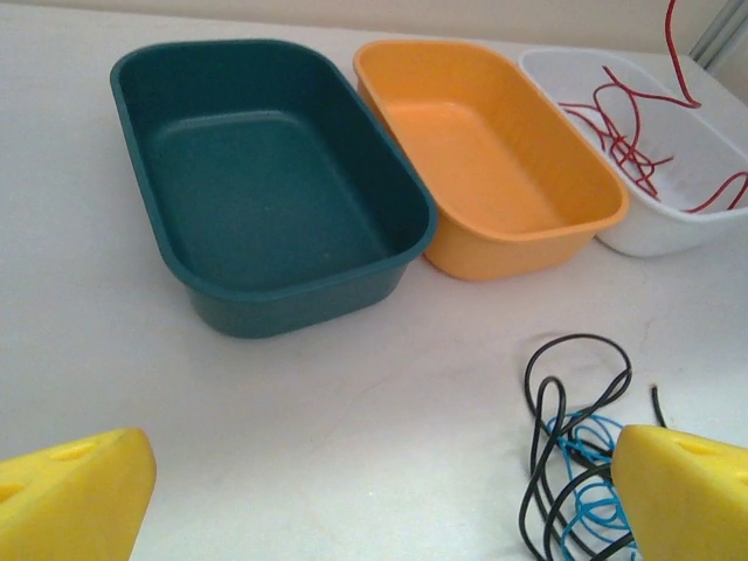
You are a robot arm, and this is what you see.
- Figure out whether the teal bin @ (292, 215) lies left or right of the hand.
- To reach the teal bin @ (292, 215), the hand has to go left.
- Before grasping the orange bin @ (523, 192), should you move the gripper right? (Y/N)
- Y
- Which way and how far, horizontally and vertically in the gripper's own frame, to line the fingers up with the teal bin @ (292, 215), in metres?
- To center the teal bin @ (292, 215) on the tool axis, the gripper moves 0.065 m left and 0.034 m down.
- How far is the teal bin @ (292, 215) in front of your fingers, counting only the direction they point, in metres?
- The gripper's remaining advance to be level with the teal bin @ (292, 215) is 0.263 m.
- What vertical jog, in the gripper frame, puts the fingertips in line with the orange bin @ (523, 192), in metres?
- In the gripper's own frame, the vertical correction needed to align with the orange bin @ (523, 192) is 0.037 m down.
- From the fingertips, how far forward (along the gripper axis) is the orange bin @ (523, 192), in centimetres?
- Moving straight along its axis, the tool tip reaches the level of the orange bin @ (523, 192) after 34.3 cm.
